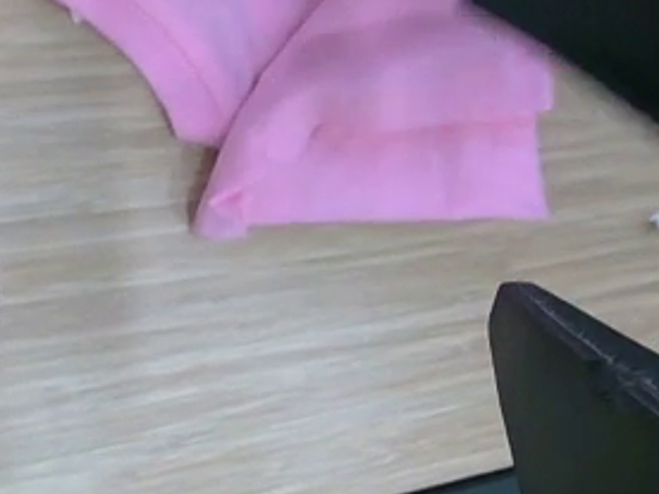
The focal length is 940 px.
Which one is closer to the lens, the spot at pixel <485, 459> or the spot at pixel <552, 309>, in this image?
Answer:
The spot at pixel <552, 309>.
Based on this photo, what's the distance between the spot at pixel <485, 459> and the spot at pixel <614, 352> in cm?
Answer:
30.0 centimeters.
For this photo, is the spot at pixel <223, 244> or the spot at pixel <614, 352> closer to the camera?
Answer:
The spot at pixel <614, 352>.
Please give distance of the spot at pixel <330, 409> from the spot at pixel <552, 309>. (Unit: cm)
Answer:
24.7 centimeters.
